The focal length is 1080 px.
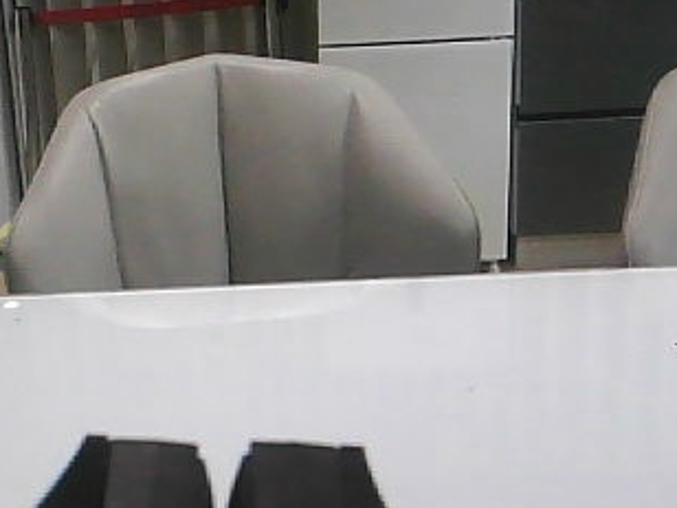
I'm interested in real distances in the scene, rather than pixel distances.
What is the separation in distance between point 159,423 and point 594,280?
41.6 cm

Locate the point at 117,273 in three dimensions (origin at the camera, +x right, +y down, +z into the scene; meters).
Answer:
(-0.239, 0.021, 1.150)

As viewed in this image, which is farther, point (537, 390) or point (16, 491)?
point (537, 390)

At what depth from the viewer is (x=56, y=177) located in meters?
1.109

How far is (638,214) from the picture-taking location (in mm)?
1049

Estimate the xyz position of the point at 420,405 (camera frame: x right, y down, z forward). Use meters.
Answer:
(0.051, 0.094, 0.674)

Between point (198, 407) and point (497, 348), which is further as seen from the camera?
point (497, 348)

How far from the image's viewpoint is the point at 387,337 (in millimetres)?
793

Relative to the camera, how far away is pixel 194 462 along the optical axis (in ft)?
0.358

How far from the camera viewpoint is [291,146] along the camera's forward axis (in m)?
1.200

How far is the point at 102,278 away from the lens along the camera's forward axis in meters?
1.127

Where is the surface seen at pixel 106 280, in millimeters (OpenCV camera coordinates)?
(-247, 28, 1130)

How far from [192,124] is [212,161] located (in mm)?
47

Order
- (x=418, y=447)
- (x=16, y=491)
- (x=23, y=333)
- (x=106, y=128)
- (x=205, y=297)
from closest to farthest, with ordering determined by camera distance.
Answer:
(x=16, y=491)
(x=418, y=447)
(x=23, y=333)
(x=205, y=297)
(x=106, y=128)

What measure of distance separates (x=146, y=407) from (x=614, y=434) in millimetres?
282

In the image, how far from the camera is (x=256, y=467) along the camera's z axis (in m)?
0.107

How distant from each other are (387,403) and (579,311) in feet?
0.740

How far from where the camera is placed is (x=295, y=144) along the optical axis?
120.0 centimetres

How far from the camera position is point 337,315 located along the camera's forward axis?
2.775 feet

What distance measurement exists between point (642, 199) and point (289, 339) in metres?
0.431

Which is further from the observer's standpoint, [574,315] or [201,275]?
[201,275]

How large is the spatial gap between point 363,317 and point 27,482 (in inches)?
12.94

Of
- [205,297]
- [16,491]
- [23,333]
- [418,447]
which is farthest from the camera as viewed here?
[205,297]
